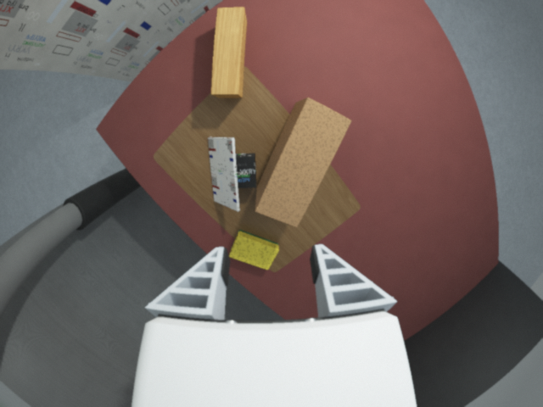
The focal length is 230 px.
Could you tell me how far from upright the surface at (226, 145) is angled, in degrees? 43
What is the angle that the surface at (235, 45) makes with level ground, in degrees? 0
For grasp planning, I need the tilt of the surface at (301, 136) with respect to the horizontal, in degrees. 0
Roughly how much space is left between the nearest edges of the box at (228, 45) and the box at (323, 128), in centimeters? 9
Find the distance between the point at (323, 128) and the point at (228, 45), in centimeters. 19
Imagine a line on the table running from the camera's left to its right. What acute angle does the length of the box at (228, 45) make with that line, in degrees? 87
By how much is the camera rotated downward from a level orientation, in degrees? 68
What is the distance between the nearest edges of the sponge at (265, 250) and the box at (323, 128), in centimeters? 10
